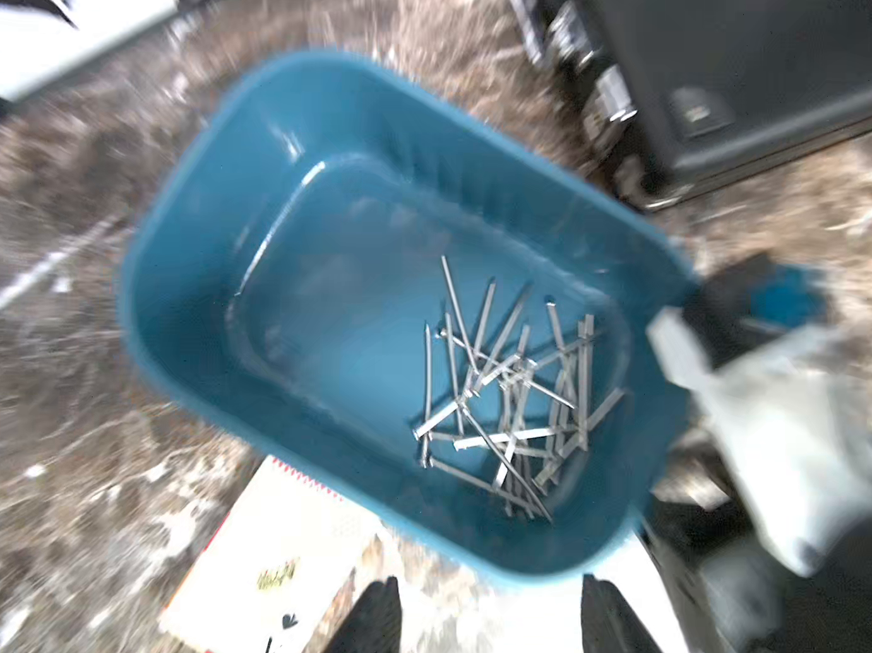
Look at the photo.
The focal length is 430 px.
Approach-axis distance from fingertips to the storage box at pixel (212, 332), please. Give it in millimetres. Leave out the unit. 145
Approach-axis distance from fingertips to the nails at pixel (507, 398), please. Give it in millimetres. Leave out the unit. 147
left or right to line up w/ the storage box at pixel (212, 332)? left
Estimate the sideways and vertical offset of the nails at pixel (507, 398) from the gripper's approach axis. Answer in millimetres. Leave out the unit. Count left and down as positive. (-8, 41)
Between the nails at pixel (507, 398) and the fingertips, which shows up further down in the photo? the fingertips
